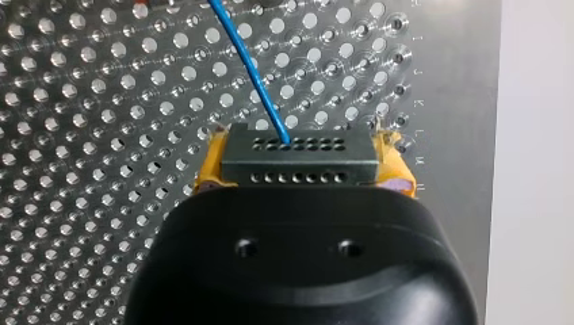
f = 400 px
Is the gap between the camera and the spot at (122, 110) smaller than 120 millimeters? No.
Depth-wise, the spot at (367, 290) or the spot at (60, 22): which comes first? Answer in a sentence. I'd say the spot at (367, 290).
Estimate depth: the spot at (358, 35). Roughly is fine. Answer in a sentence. The camera is 249 millimeters from the spot at (358, 35).
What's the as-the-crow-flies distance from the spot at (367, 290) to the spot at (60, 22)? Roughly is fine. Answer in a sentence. My estimate is 261 millimeters.
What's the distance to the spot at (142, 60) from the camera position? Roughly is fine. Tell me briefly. 258 millimeters, roughly.
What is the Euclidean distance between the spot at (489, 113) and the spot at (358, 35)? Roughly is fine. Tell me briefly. Approximately 100 millimeters.
